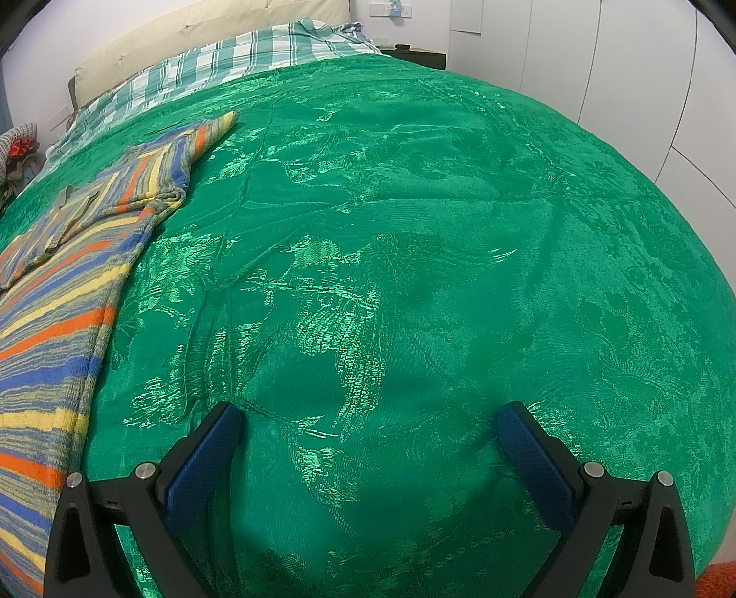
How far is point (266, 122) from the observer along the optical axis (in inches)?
11.04

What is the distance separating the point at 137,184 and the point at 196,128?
13.0cm

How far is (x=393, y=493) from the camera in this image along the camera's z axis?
0.082 m

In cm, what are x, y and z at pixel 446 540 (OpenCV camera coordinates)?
(2.6, 7.7, 7.1)

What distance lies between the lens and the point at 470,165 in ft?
0.662

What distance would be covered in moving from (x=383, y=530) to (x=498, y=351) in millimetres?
80

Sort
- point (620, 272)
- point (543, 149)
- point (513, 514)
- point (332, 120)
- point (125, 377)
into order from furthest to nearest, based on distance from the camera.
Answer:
point (332, 120) > point (543, 149) > point (620, 272) > point (125, 377) > point (513, 514)

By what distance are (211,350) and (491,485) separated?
11.9 cm

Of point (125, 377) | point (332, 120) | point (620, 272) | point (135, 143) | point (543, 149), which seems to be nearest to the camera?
point (125, 377)

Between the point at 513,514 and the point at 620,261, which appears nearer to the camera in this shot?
the point at 513,514

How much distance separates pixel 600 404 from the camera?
0.303ft

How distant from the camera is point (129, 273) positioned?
0.460 ft

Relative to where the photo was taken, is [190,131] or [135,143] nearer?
[190,131]

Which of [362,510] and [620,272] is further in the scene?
[620,272]

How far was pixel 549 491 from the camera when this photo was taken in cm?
5.9

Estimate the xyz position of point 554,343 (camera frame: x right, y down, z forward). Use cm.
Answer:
(8.2, 1.9, 11.2)

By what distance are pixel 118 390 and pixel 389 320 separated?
12.8 centimetres

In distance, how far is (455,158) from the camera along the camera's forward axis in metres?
0.207

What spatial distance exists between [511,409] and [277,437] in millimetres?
82

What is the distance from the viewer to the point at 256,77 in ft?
1.882

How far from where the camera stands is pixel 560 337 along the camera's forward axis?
4.50 inches

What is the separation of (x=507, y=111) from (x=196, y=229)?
13.36 inches

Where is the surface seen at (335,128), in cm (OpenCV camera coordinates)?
(-3.0, -16.4, 25.3)
